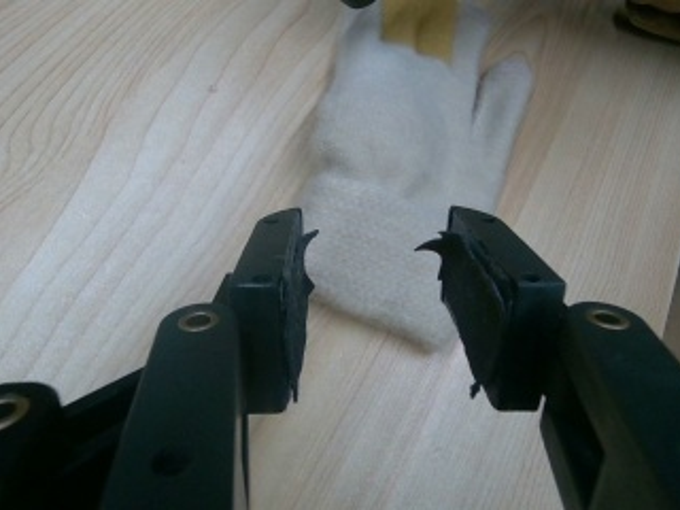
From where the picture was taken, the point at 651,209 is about 23.4 centimeters away.
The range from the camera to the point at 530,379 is 8.2 centimeters.
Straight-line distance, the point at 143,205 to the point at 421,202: 11.3 centimeters.
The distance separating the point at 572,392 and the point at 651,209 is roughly 20.8 centimeters.
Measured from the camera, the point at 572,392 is 7.3 centimeters away.
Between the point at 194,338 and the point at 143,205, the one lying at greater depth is the point at 143,205.
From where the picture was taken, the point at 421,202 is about 19.0 centimeters away.
